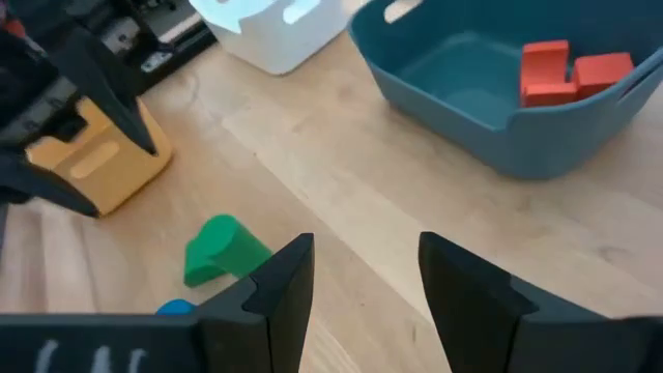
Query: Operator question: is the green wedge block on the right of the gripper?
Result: no
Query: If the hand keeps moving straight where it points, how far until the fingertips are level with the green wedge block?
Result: About 8.1 centimeters.
